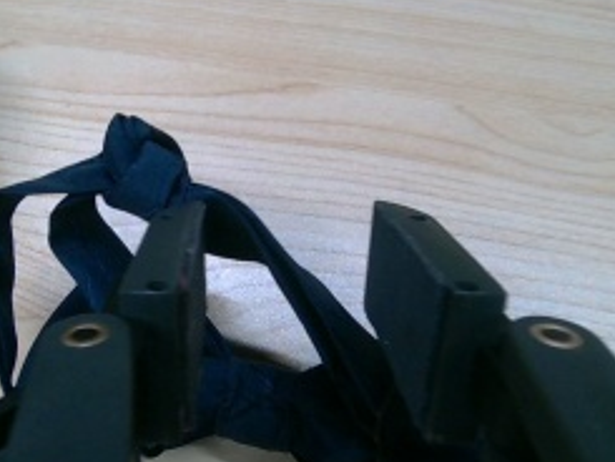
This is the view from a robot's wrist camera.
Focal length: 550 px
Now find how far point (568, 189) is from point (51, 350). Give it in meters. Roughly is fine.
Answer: 0.14 m
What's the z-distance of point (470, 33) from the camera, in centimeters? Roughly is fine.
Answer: 19 cm
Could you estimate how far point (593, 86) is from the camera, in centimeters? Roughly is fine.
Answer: 18 cm
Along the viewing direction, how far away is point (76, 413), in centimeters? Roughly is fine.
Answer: 5 cm
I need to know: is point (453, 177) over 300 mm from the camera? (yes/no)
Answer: no
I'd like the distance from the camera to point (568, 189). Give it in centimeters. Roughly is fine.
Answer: 16 cm
